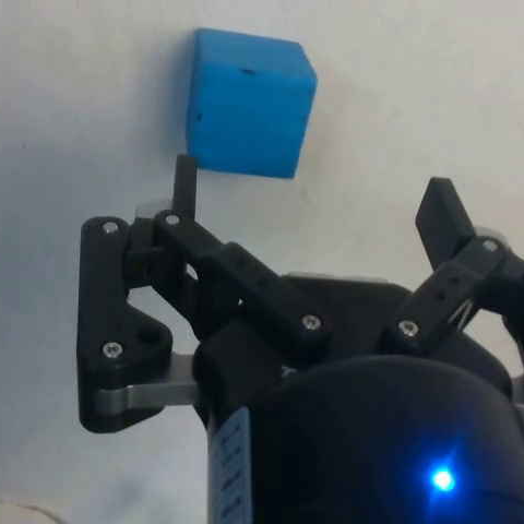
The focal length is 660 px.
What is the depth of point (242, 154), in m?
0.301
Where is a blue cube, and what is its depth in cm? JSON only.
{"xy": [254, 82], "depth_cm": 28.2}
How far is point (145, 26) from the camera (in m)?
0.317
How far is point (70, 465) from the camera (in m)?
0.498
